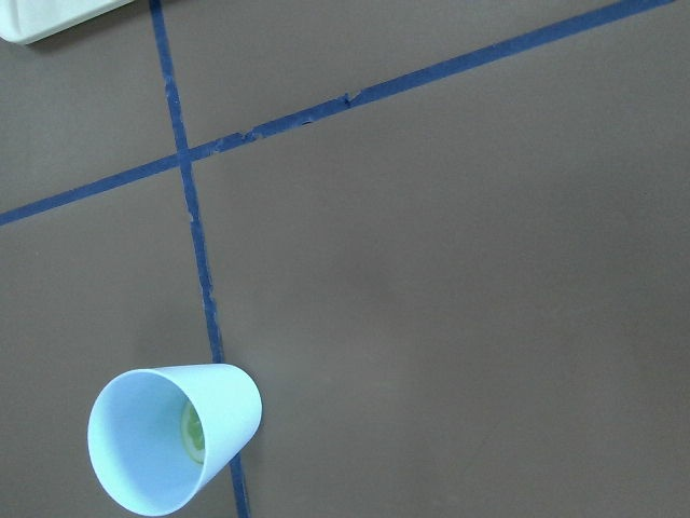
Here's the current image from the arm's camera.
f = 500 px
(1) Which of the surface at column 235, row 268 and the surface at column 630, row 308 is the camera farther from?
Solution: the surface at column 235, row 268
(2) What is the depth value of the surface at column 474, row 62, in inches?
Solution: approx. 11.9 in
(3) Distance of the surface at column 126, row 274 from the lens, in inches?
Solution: approx. 14.7 in
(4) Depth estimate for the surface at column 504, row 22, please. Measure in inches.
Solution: approx. 11.7 in
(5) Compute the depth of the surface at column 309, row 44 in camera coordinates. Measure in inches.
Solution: approx. 13.2 in
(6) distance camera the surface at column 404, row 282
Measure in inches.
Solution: approx. 12.2 in
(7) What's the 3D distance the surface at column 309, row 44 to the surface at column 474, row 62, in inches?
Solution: approx. 4.3 in
